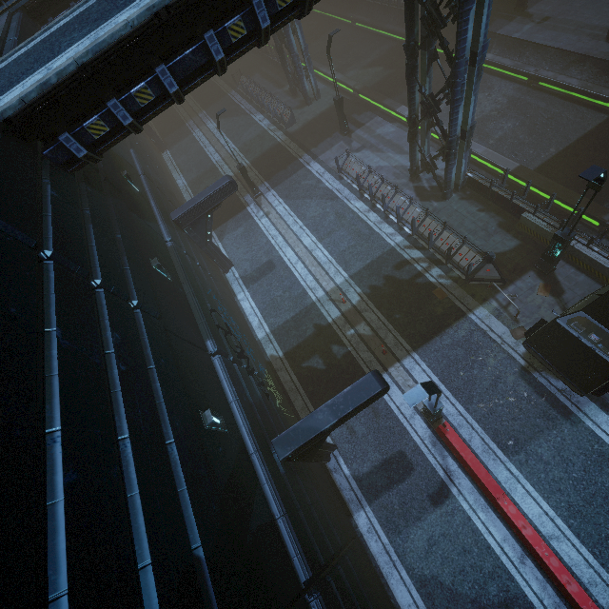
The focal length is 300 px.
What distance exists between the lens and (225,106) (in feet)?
95.3

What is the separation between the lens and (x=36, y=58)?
698 centimetres

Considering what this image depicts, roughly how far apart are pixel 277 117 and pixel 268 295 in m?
16.0

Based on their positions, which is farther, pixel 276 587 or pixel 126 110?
pixel 126 110

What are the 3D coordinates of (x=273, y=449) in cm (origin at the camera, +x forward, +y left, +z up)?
(843, 86, -402)

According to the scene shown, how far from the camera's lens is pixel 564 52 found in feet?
60.5

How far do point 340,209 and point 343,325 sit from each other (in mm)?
7599

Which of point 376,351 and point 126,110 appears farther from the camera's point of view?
point 376,351

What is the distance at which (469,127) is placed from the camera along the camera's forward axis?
13.1 meters

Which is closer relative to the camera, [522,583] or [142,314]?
[142,314]

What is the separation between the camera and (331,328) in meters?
15.0

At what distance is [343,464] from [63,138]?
13.4 meters

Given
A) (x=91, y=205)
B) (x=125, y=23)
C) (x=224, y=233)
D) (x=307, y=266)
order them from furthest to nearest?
1. (x=224, y=233)
2. (x=307, y=266)
3. (x=91, y=205)
4. (x=125, y=23)

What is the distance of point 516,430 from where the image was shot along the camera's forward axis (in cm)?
1087

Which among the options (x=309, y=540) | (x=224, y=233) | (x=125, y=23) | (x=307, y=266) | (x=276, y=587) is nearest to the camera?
(x=276, y=587)

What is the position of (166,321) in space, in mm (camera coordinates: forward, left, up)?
(7926, 3604, -433)

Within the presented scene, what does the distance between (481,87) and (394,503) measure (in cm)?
2562

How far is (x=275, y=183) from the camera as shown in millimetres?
21422

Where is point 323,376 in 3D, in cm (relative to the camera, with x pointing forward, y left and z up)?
(1403, -86, -331)

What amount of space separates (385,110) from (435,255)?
46.3ft

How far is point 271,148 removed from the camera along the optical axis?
23438mm

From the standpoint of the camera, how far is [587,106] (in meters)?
17.3

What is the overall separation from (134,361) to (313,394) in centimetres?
962
